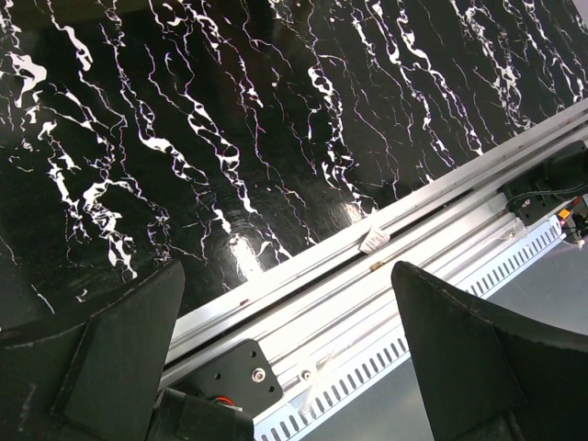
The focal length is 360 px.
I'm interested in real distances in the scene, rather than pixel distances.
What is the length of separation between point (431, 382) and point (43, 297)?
349 mm

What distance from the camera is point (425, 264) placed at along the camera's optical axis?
1.507 ft

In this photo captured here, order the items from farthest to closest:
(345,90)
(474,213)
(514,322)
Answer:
(474,213) → (345,90) → (514,322)

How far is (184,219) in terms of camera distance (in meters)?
0.377

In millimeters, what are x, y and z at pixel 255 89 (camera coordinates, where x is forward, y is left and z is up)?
(429, 48, 161)

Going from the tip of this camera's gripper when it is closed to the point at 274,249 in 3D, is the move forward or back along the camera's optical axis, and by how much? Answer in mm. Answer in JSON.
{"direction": "forward", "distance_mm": 252}

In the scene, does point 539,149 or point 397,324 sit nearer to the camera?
point 397,324

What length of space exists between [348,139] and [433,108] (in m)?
0.150

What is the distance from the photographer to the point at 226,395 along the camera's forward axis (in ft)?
1.156

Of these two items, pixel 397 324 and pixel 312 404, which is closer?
pixel 312 404

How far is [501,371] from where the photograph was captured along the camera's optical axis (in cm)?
7.4

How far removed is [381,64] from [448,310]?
47.0 cm

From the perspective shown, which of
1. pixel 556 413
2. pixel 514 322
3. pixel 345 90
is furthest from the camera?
pixel 345 90

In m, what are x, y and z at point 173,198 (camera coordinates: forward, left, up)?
(0.377, 0.129, 0.026)

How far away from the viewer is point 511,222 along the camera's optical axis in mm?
513

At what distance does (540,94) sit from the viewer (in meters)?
0.584

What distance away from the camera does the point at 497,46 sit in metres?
0.572

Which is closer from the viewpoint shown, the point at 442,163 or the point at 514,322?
the point at 514,322

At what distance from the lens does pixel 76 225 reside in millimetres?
345

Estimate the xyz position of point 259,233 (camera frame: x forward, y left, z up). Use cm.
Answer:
(39.9, 4.0, -1.1)

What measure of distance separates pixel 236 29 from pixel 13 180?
0.965ft

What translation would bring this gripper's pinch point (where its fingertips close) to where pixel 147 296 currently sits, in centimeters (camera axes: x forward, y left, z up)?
(-3.8, 4.4, -0.3)

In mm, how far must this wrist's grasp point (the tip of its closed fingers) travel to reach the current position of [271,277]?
251

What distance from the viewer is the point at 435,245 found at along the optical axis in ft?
1.537

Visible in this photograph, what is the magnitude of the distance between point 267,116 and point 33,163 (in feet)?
0.809

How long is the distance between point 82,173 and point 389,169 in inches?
13.93

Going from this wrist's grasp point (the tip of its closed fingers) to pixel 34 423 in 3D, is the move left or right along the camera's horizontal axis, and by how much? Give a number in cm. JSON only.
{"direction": "left", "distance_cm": 4.7}
